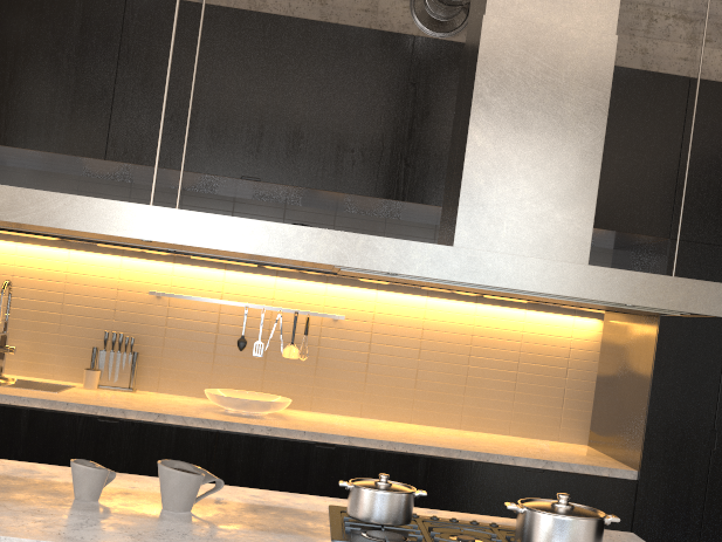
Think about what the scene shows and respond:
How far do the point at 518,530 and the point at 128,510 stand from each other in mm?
1114

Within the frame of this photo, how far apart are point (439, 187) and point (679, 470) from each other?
1.93 meters

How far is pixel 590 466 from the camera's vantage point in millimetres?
5329

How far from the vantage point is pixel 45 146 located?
206 inches

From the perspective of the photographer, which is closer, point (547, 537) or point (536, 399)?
point (547, 537)

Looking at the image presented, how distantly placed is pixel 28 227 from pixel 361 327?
346 cm

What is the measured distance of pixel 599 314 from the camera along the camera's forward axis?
6353 millimetres

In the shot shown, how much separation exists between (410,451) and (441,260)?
2.71 m

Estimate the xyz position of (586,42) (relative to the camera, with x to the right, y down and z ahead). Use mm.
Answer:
(621, -626, 2861)

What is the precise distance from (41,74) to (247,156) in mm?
1087

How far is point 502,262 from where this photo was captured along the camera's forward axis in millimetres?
2759

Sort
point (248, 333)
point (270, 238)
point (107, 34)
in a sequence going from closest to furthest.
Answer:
point (270, 238) → point (107, 34) → point (248, 333)

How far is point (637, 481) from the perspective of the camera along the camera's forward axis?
533cm

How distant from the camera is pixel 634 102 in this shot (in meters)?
5.38

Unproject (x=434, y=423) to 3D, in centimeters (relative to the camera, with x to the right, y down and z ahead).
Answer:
(45, 93, 628)

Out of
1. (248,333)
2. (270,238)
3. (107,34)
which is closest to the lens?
(270,238)

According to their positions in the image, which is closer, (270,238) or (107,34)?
(270,238)

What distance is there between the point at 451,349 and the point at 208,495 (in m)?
3.22

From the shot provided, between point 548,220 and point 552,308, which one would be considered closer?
point 548,220

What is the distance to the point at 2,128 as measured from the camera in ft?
17.1

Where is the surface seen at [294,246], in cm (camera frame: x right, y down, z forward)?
(-17, -6, 273)

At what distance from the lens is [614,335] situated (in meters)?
6.08

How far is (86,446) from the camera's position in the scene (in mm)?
5185
